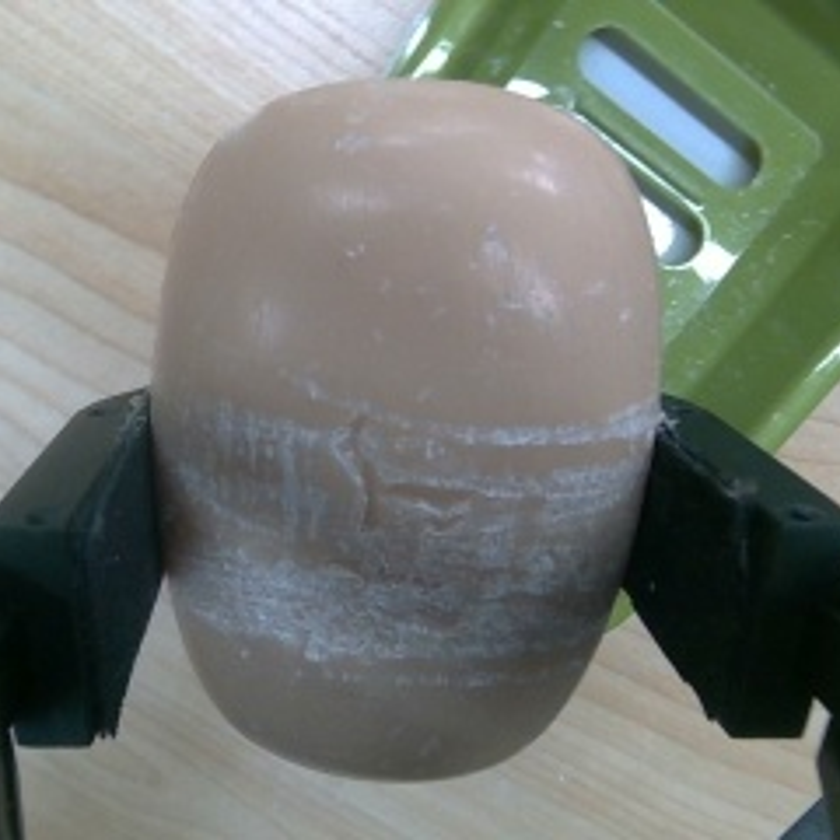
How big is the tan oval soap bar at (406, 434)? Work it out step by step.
True span ≈ 8.0 cm
Opposite edges: (406, 82), (406, 778)
Span in the image = 778 - 82 = 696 px
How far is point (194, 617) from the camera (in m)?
0.095
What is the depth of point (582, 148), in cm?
7.9
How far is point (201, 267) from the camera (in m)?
0.081
